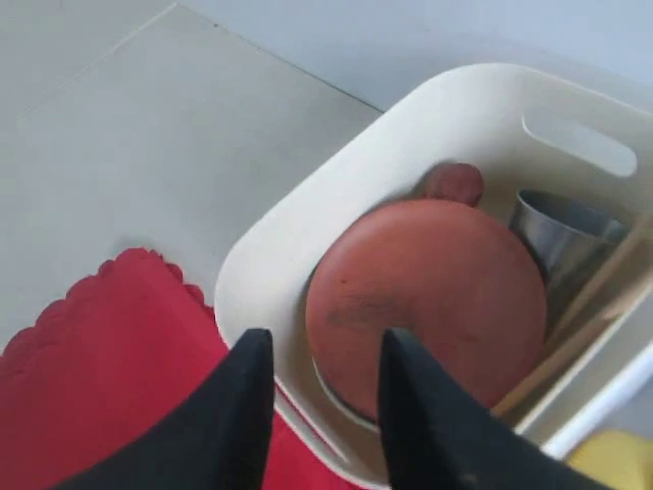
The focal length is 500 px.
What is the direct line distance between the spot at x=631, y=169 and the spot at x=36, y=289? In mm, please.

Around 542 millimetres.

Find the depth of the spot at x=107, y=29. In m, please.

Around 0.80 metres.

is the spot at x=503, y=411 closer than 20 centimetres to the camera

No.

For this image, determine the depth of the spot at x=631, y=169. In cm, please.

Around 30 centimetres.

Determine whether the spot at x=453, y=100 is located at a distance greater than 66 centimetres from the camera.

No.

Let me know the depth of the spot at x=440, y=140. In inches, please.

Around 14 inches.

